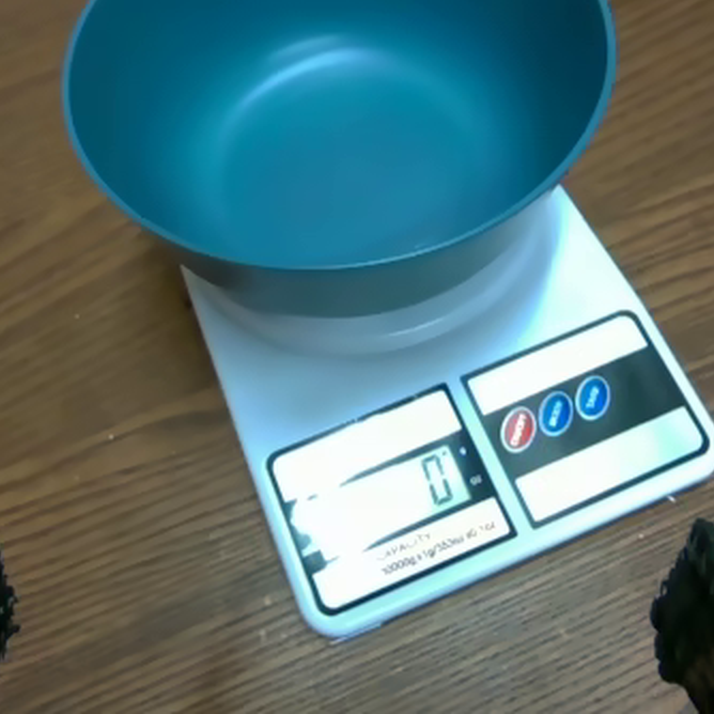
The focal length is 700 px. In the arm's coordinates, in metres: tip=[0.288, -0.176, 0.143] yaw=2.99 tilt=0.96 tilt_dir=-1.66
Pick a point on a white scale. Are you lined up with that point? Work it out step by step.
White scale: pixel (467, 424)
Going straight down, the gripper lands at: (379, 653)
Gap right in the picture ≈ 0.031 m
Gap up in the picture ≈ 0.070 m
Picture right, in the arm's axes = (cos(yaw), sin(yaw)) = (cos(2.99), sin(2.99)) = (-0.989, 0.151)
Picture up, in the arm's axes = (-sin(yaw), cos(yaw)) = (-0.151, -0.989)
Move = gap right × picture right + gap up × picture up = 0.031 × (-0.989, 0.151) + 0.070 × (-0.151, -0.989) = (-0.041, -0.065) m
Goal = tip + move = (0.288, -0.176) + (-0.041, -0.065) = (0.247, -0.241) m
Length of the move = √((-0.041)² + (-0.065)²) = 0.077 m
Lined up (within 0.02 m)? 0.077 ≥ 0.02, so no
